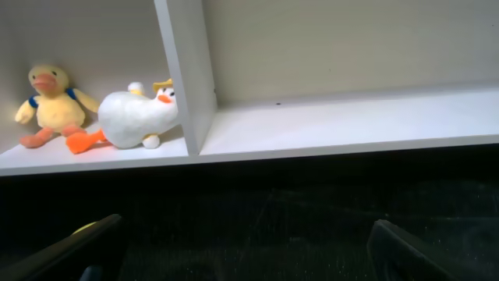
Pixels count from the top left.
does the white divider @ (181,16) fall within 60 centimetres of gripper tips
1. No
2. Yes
2. Yes

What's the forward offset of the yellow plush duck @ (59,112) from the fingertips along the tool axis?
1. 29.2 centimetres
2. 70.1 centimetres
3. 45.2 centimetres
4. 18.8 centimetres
1. 29.2 centimetres

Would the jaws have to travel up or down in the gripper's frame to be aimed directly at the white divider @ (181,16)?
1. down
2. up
2. up

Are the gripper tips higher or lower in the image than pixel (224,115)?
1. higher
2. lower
2. lower

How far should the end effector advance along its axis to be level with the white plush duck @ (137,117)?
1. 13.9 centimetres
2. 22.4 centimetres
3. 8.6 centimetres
2. 22.4 centimetres

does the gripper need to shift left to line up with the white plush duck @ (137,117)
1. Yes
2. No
1. Yes

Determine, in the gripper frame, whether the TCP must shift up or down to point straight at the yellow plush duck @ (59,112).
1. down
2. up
1. down

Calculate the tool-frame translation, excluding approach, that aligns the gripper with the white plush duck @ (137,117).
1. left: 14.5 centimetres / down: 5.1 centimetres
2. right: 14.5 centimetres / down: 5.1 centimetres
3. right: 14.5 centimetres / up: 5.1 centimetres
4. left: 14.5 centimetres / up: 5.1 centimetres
1. left: 14.5 centimetres / down: 5.1 centimetres

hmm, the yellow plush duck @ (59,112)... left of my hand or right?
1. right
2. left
2. left

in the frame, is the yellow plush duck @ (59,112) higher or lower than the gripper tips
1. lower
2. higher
2. higher

